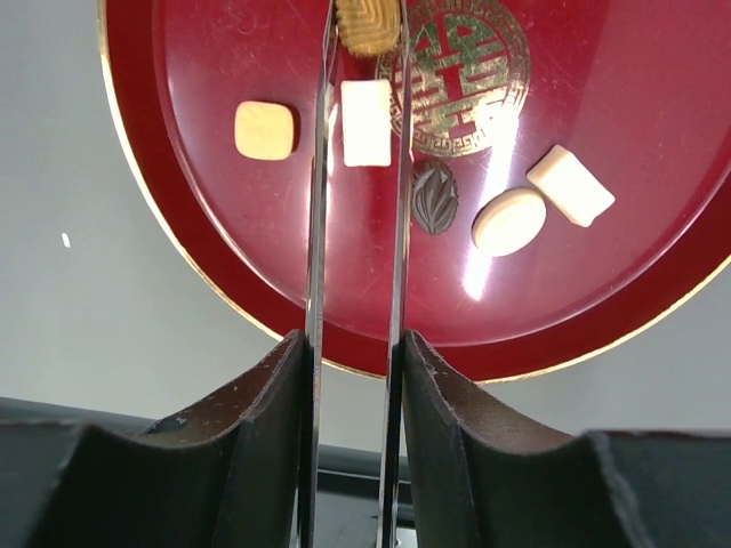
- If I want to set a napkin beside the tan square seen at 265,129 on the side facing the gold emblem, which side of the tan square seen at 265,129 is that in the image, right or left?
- right
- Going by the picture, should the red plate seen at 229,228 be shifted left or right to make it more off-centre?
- left
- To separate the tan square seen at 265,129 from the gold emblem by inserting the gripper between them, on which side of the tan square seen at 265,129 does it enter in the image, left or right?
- right
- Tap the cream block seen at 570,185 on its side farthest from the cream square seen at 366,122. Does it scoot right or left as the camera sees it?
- left
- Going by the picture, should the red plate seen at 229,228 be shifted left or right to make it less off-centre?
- right
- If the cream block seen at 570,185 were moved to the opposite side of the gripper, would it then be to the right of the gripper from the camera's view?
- no
